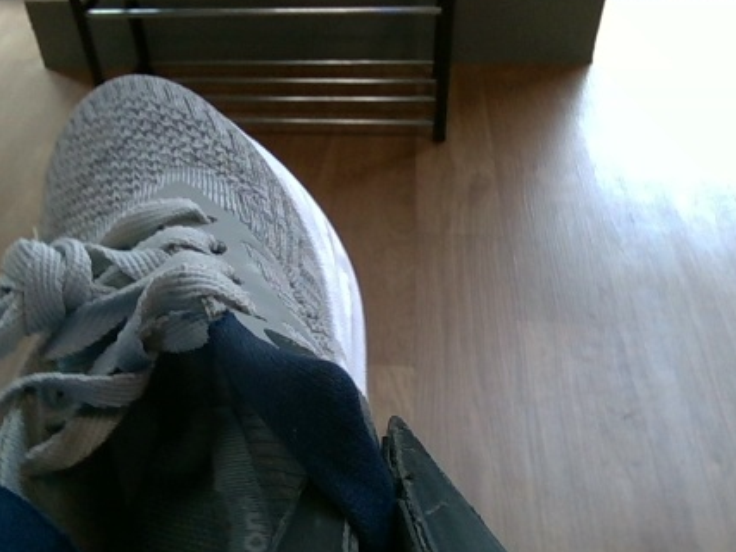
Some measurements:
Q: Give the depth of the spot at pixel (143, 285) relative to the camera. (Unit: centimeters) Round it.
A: Around 12 cm
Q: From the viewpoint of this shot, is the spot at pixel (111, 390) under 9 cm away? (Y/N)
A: N
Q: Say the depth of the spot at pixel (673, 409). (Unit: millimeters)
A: Around 697 mm
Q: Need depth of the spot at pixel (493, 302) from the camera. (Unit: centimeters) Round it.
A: Around 79 cm
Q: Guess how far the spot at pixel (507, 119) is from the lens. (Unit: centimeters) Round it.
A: Around 108 cm
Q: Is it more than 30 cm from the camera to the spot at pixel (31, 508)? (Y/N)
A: N
